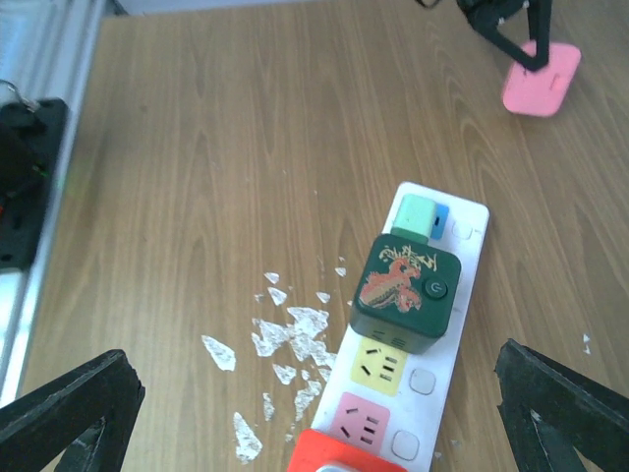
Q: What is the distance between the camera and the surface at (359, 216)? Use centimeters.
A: 35.4 cm
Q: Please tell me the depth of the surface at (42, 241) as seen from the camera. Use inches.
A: 13.7 in
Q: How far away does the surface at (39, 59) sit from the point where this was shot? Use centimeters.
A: 45.5 cm
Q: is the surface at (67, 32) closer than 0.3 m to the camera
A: No
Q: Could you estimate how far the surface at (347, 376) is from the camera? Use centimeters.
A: 26.4 cm
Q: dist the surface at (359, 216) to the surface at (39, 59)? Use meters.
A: 0.430 m
